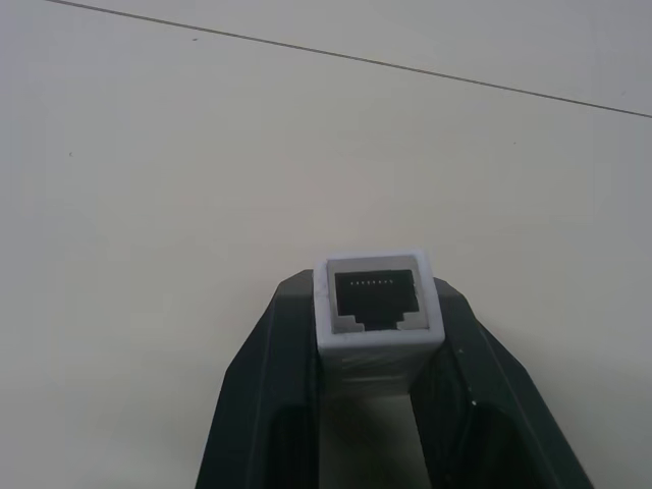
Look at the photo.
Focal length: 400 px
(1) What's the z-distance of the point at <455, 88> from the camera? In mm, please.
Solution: Depth: 151 millimeters.
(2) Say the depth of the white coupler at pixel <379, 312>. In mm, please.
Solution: Approximately 69 millimeters.
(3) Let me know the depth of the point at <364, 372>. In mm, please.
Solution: Roughly 76 millimeters from the viewpoint.
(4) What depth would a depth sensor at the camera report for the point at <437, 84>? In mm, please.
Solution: 151 millimeters.
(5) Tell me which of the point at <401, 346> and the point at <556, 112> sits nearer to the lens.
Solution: The point at <401, 346> is the nearer one.
